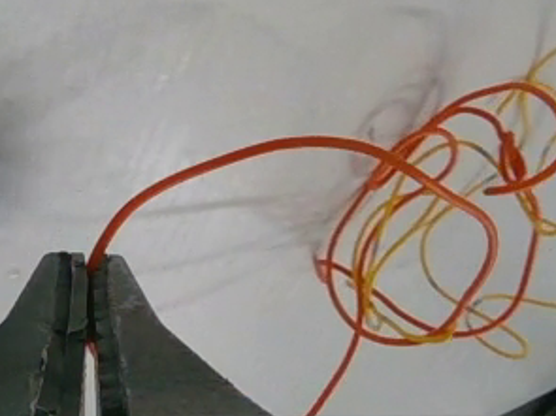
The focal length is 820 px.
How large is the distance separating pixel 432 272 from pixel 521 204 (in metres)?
0.04

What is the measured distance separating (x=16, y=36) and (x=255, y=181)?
0.282ft

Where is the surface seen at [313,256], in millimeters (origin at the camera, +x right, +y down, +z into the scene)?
(9, 14, 248)

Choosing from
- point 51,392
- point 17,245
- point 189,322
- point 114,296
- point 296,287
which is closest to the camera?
point 51,392

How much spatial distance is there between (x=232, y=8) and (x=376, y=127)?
7.5cm

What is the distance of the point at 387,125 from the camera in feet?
0.73

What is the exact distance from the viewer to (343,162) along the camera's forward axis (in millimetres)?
221

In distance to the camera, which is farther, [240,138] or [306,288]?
[306,288]

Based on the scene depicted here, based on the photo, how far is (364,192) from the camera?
239 mm

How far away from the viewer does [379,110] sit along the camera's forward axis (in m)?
0.21

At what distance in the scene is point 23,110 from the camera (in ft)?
0.44

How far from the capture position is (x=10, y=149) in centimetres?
13.9

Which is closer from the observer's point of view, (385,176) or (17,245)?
(17,245)

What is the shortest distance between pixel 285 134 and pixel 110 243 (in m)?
0.05

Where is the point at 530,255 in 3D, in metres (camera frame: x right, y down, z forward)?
(0.104, 0.019, 0.378)

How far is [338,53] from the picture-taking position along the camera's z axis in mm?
184

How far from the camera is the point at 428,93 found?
0.733ft
